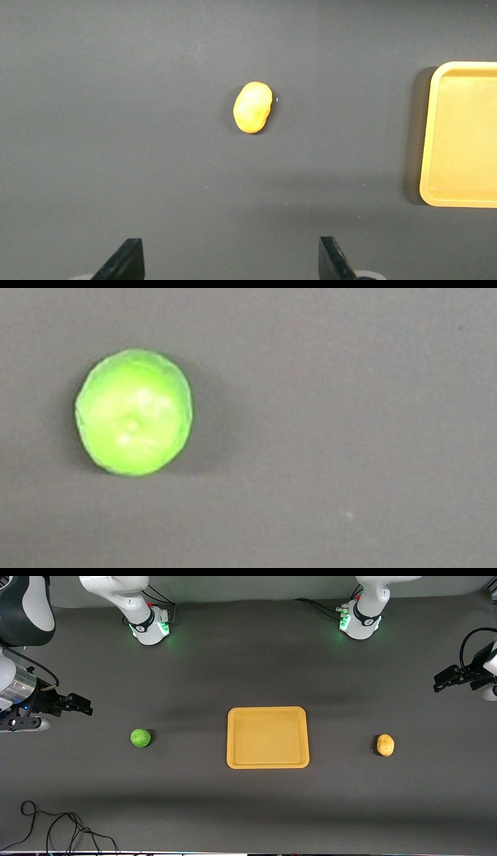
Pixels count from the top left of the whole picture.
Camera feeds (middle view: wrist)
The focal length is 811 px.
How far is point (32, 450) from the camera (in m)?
0.554
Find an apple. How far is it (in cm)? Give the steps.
Pixel: (134, 414)
Opposite edges: (133, 349), (133, 477)
Span in the image = 477 − 349 = 128 px
Actual span ≈ 7.7 cm
Distance from the camera = focal length × actual span ÷ span in the image = 811 × 7.7 ÷ 128 = 48.8 cm
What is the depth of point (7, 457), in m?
0.555
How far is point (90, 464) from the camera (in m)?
0.555
